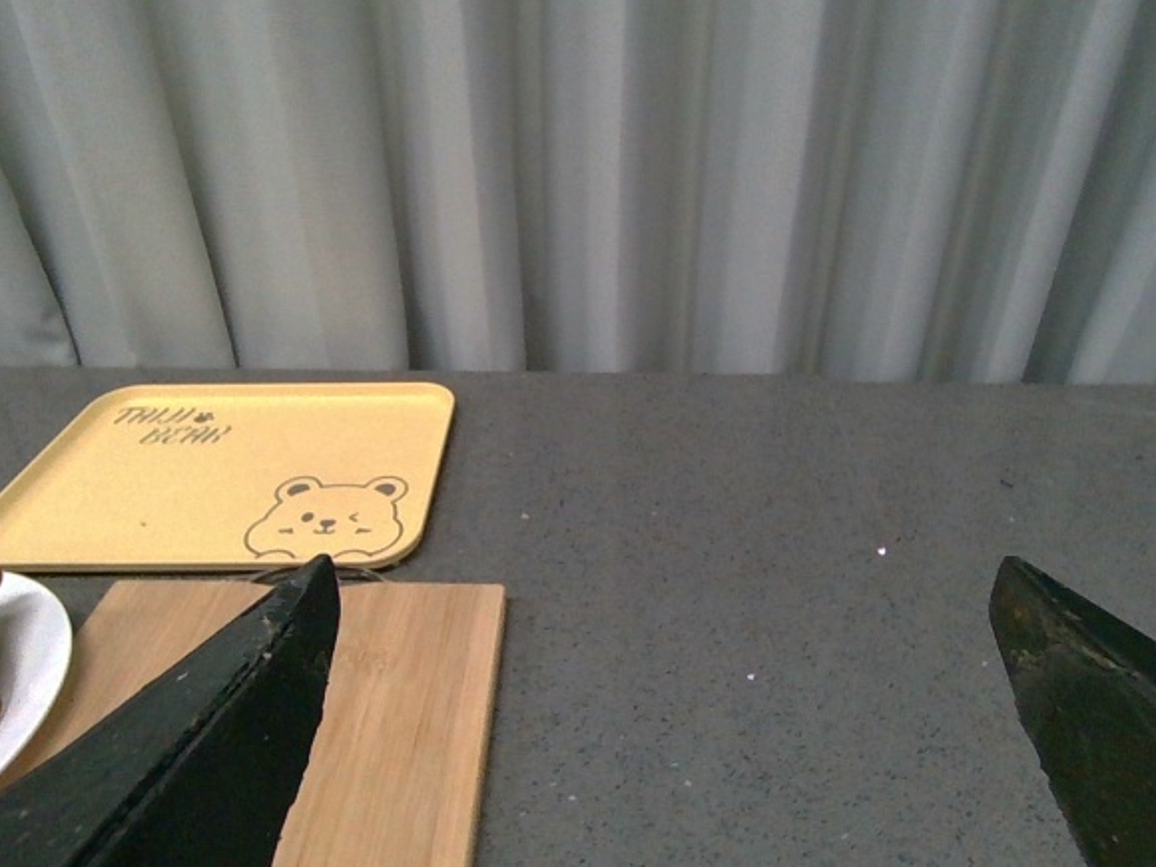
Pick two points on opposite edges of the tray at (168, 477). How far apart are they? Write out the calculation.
Actual size ≈ 30.9 cm
Opposite edges: (14, 479), (436, 474)
Apparent size = √((436 − 14)² + (479 − 474)²) = 422 px
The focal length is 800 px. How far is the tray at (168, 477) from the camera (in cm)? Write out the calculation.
Distance from the camera = focal length × actual size / apparent size = 800 × 30.9 / 422 = 58.6 cm
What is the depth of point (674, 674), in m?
0.43
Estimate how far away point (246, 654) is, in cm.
7.8
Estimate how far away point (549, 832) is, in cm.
35.5
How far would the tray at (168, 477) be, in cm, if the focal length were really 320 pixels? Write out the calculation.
Distance from the camera = focal length × actual size / apparent size = 320 × 30.9 / 422 = 23.4 cm
